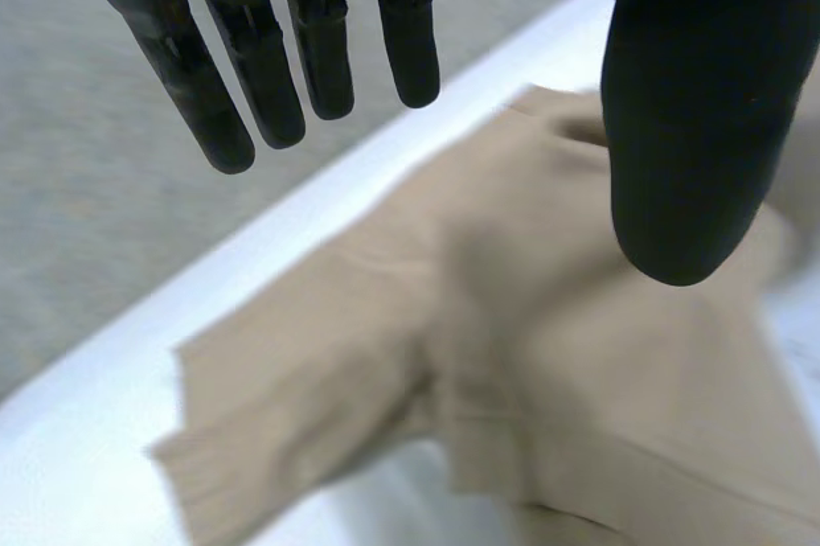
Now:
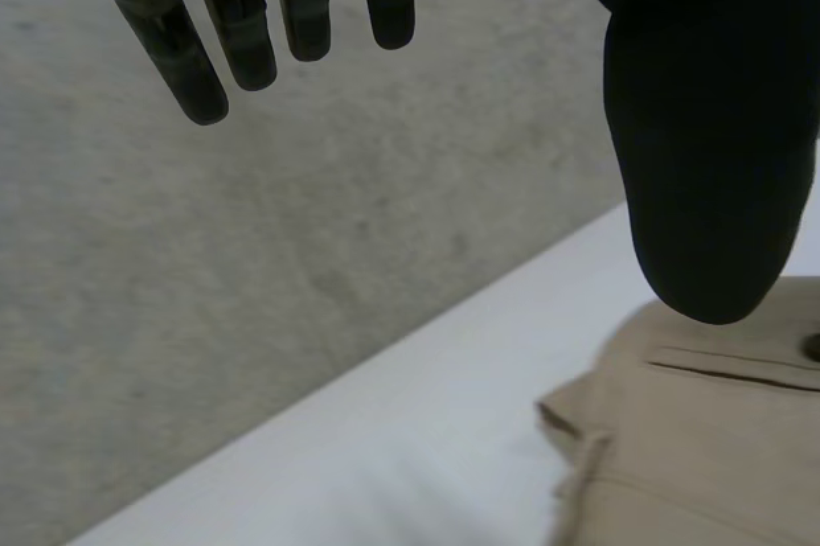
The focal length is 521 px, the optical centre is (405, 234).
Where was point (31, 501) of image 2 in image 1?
[109, 272]
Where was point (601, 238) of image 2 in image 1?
[533, 40]
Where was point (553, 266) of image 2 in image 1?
[493, 66]
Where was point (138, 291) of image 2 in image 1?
[152, 109]
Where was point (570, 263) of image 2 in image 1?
[507, 63]
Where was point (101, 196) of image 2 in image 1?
[103, 28]
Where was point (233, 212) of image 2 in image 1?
[217, 35]
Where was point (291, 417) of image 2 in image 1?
[291, 200]
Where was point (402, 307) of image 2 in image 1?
[369, 110]
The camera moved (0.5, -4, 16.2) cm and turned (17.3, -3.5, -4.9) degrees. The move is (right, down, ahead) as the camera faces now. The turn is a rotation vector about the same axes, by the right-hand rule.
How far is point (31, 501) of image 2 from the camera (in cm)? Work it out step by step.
Same point in image 1: (109, 272)
Lens distortion: small
Corrected for the turn = (109, 272) rotated by (-17.3, 3.5, 4.9) degrees = (124, 409)
Parallax in x = 124 - 31 = 93 px
Pixels from centre = 124 - 405 = -281 px
Depth = (focal length * move right - pixels from centre * move ahead) / parallax = (521 * 0.5 - (-281) * 16.2) / 93 = (260.5 - (-4552.2)) / 93 = 4812.7 / 93 = 51.7 cm
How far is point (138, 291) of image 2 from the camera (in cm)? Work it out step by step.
Same point in image 1: (152, 109)
Lens distortion: small
Corrected for the turn = (152, 109) rotated by (-17.3, 3.5, 4.9) degrees = (202, 251)
Parallax in x = 202 - 138 = 64 px
Pixels from centre = 202 - 405 = -203 px
Depth = (focal length * move right - pixels from centre * move ahead) / parallax = (521 * 0.5 - (-203) * 16.2) / 64 = (260.5 - (-3288.6)) / 64 = 3549.1 / 64 = 55.5 cm
